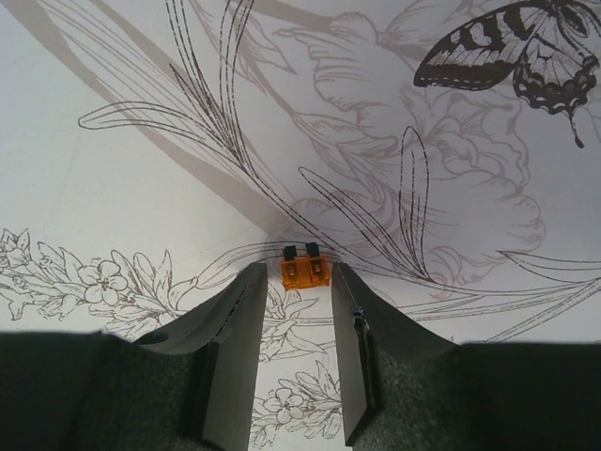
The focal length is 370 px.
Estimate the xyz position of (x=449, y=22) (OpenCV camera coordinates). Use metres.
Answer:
(0.048, -0.067, 0.120)

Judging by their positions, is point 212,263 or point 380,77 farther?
point 212,263

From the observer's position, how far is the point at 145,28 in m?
0.12

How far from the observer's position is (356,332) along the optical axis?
8.1 centimetres

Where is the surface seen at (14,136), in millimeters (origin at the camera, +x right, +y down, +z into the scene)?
(-108, -34, 136)

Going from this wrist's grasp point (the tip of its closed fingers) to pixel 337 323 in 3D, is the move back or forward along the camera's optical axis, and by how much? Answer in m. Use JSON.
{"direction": "back", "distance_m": 0.030}

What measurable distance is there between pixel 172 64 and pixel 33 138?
61 mm

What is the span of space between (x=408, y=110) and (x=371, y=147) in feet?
0.06

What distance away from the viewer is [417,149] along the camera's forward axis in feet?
0.44

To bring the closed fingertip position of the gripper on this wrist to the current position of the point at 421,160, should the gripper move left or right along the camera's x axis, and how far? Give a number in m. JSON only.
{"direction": "right", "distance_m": 0.049}

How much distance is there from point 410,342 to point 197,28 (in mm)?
116

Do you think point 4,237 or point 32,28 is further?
point 4,237

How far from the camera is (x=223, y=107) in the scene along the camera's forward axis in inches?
5.14

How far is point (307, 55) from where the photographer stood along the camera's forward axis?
0.407 feet

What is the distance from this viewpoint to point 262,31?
122 mm

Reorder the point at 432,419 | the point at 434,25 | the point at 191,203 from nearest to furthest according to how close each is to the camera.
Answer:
the point at 432,419, the point at 434,25, the point at 191,203

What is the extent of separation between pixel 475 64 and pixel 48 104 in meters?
0.15

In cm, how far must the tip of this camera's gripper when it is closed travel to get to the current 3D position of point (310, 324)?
2.9

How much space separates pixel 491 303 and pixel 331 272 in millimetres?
70

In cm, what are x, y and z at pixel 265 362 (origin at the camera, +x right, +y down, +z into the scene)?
(-1.8, 6.2, 16.9)

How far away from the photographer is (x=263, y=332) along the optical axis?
163 mm

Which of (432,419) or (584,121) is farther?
(584,121)

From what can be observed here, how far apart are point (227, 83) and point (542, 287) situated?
0.15m

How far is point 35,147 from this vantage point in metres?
0.14

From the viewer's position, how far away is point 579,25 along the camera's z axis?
11.9cm

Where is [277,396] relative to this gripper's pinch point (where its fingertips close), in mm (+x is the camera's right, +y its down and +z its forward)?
(-7, 63, 27)

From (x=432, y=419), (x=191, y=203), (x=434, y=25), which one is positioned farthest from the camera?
(x=191, y=203)
